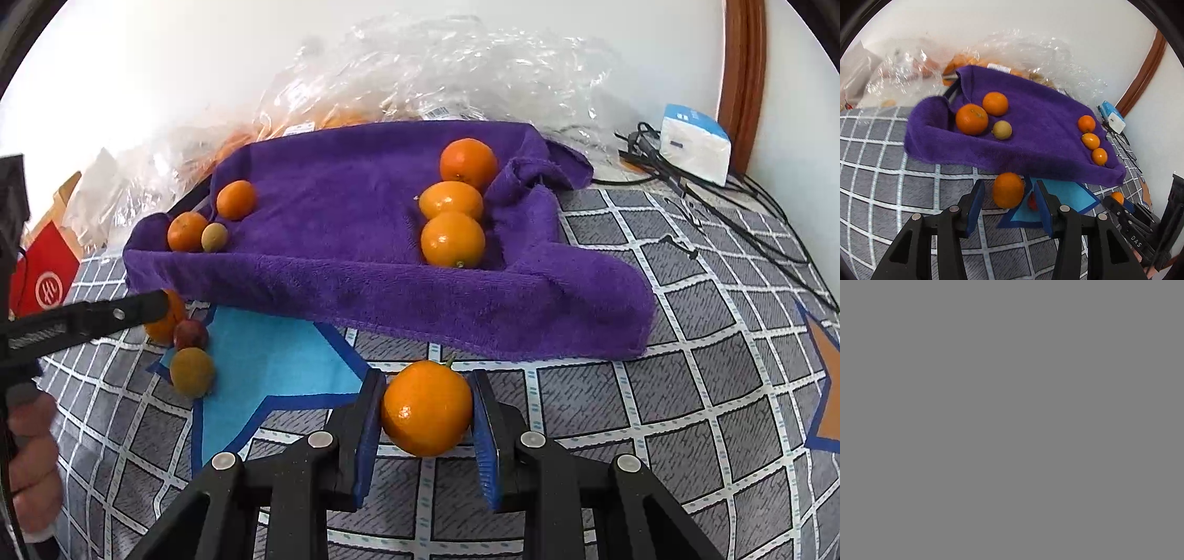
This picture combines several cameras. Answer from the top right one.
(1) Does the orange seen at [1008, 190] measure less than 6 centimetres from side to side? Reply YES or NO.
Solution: YES
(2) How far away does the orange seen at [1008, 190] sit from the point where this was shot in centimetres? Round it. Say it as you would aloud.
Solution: Eleven centimetres
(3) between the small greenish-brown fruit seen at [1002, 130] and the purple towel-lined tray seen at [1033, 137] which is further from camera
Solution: The purple towel-lined tray
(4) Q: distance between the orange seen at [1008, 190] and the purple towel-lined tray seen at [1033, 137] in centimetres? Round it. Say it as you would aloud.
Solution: Eleven centimetres
